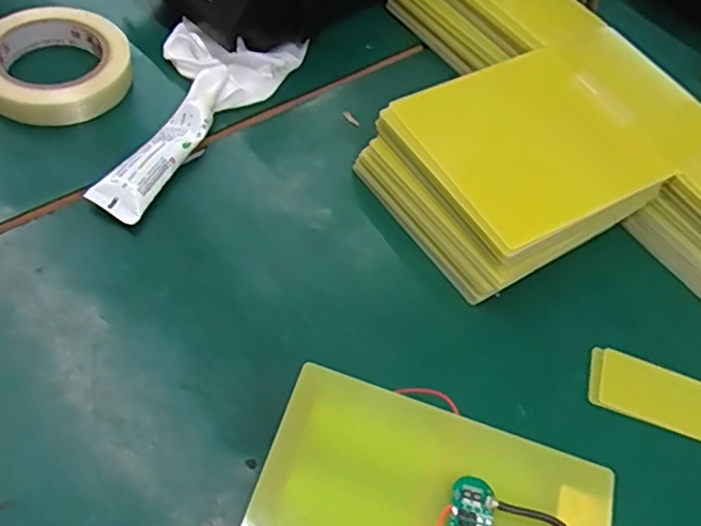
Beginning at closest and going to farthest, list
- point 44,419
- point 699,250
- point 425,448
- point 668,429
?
1. point 425,448
2. point 44,419
3. point 668,429
4. point 699,250

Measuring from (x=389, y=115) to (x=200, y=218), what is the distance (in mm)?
144

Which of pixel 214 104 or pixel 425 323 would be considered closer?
pixel 425 323

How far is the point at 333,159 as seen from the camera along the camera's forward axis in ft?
1.553

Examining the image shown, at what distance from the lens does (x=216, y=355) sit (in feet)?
1.154

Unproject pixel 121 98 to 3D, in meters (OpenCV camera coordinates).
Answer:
(-0.174, -0.124, 0.457)

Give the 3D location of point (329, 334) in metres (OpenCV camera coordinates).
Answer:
(-0.014, 0.044, 0.378)

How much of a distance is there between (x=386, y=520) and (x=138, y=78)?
375mm

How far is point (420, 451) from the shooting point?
269 millimetres

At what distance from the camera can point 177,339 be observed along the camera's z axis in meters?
0.350

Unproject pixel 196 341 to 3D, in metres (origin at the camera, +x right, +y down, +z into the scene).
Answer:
(-0.092, 0.047, 0.353)

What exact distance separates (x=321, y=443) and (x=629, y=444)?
21.4 cm

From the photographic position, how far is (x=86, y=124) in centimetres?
43.8

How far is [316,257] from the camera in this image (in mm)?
410

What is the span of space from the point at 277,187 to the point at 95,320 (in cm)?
16.1

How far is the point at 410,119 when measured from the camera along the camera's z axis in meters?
0.427

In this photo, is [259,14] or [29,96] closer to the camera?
[29,96]

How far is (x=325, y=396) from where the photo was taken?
27.4 centimetres

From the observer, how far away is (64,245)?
1.237 ft

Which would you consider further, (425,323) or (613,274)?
(613,274)

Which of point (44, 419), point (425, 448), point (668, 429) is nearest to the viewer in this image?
point (425, 448)

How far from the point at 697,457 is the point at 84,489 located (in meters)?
0.349
